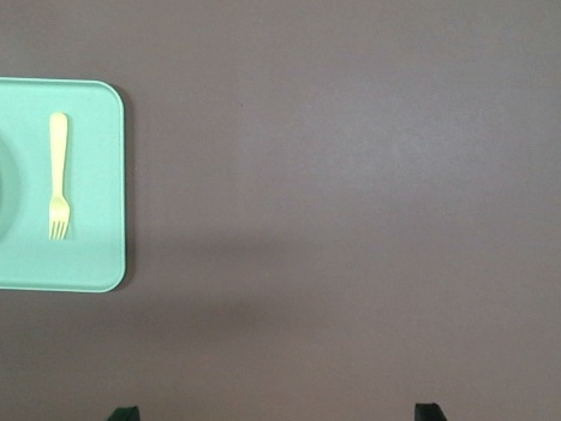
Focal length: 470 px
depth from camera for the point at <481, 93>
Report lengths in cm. 57.1
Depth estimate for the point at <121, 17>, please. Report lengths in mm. 597
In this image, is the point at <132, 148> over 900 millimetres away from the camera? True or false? False
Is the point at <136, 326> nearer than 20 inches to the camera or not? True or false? False
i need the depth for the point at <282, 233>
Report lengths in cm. 59.8
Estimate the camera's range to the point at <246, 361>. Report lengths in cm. 61.1
